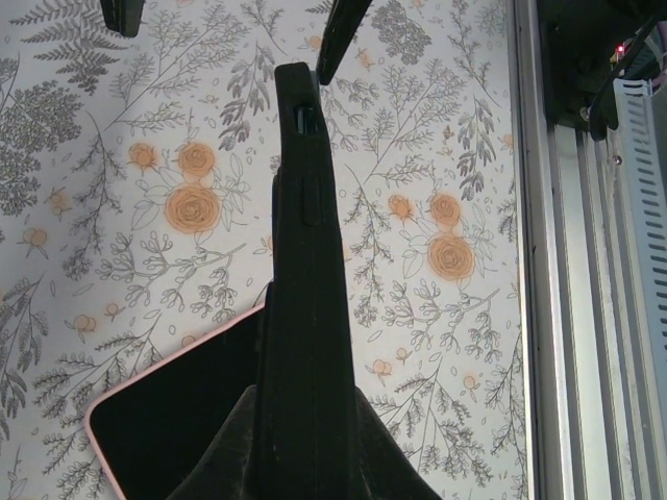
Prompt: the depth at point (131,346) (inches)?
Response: Around 11.1 inches.

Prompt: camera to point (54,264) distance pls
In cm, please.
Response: Around 28.4 centimeters.

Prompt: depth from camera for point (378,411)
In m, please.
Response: Around 0.314 meters.

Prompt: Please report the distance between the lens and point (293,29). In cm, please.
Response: Around 39.7 centimeters.

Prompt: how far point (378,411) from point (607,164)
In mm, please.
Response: Around 319 millimeters.

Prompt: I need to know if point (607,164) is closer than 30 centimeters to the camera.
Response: No.

